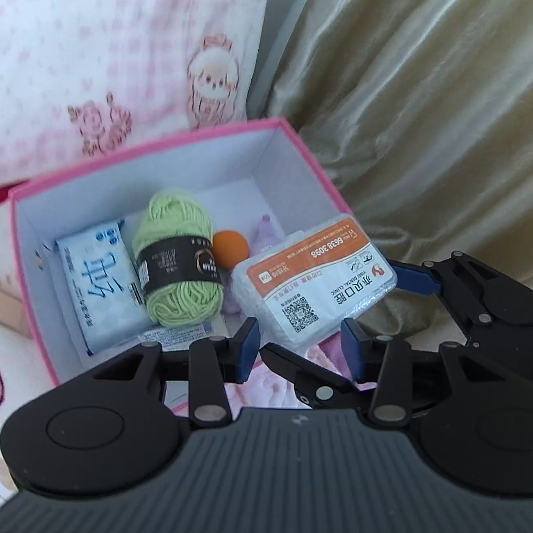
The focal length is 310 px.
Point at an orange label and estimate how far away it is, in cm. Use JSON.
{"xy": [339, 241], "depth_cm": 18.1}
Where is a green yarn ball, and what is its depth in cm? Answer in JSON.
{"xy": [172, 213], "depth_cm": 25.6}
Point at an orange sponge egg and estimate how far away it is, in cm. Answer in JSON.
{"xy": [229, 245], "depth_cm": 30.5}
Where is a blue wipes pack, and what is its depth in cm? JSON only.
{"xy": [100, 271], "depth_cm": 25.4}
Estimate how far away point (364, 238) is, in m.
0.188
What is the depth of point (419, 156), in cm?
50.7
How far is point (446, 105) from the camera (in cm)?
43.8
